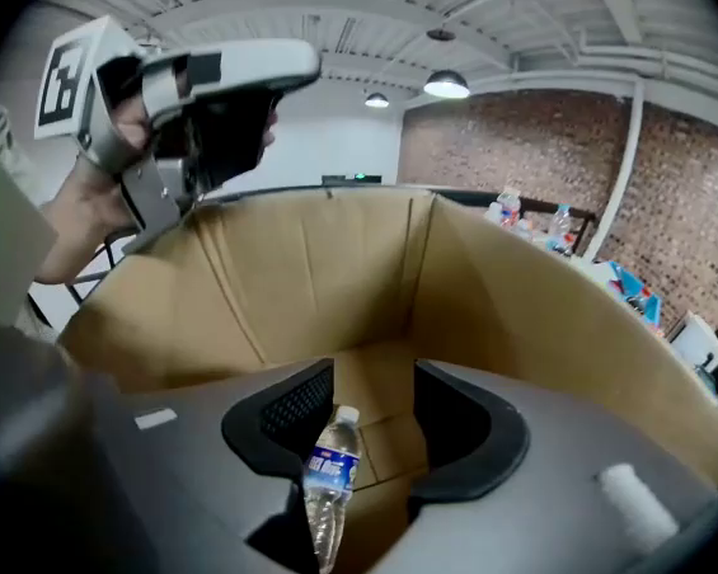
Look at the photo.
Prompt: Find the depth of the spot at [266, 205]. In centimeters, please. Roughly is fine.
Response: ~19 cm

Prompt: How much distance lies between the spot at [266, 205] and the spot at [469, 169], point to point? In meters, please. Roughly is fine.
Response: ~3.90 m

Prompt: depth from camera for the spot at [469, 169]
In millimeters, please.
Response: ~2770 mm

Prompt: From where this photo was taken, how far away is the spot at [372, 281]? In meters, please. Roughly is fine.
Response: ~0.28 m

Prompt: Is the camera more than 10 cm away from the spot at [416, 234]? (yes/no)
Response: yes

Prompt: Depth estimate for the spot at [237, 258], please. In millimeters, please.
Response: ~216 mm

